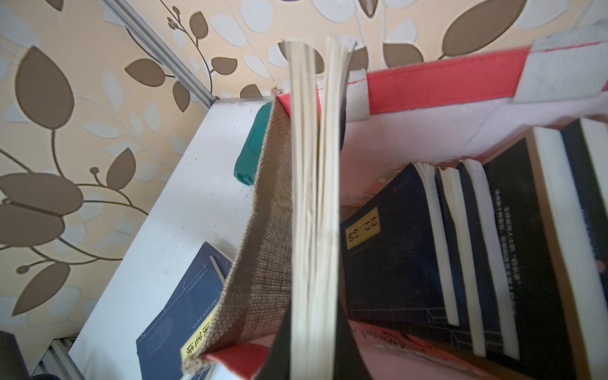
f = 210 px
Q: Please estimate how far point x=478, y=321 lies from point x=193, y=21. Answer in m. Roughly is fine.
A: about 0.72 m
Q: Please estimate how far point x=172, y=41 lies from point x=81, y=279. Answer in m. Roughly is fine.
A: about 0.64 m
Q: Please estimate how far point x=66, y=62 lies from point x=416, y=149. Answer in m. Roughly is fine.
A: about 0.74 m
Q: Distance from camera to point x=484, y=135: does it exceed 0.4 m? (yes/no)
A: no
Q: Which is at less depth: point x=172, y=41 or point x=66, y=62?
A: point x=66, y=62
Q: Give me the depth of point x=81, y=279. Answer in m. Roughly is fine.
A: about 0.55 m
